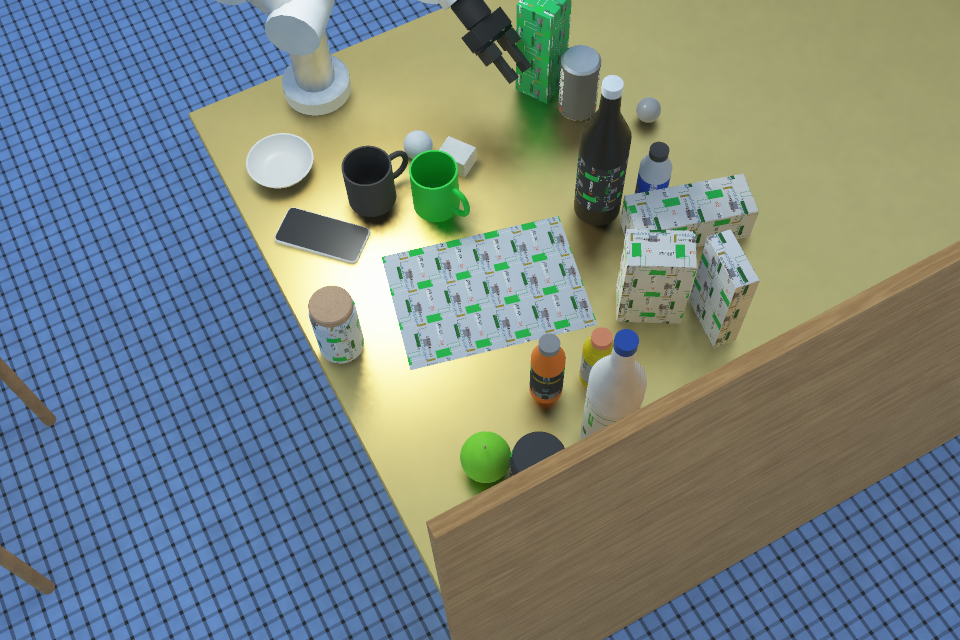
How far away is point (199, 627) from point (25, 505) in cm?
48.1

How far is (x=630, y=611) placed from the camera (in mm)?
2010

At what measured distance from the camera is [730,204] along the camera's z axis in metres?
1.663

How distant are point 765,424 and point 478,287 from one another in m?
0.526

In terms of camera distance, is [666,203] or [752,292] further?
[666,203]

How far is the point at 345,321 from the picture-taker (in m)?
1.528

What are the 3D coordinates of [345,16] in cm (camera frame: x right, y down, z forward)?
(-37.0, -83.4, 293.5)

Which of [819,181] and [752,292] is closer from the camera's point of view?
[752,292]

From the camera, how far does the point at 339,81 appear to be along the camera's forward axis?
184.9 cm

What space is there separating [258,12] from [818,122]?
5.624 feet

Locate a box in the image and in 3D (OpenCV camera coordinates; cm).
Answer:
(694,208), at (33.4, -17.3, 166.1)

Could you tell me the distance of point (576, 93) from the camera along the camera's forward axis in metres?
1.775

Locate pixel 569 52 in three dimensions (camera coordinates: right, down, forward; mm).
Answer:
(147, -439, 1755)

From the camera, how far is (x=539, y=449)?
142.2cm

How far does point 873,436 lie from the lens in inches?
71.17

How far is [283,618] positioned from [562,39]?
1253mm

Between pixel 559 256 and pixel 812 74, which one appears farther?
pixel 812 74

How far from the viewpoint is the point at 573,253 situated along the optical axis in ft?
5.619

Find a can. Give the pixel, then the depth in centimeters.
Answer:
(579, 82), 175.0 centimeters
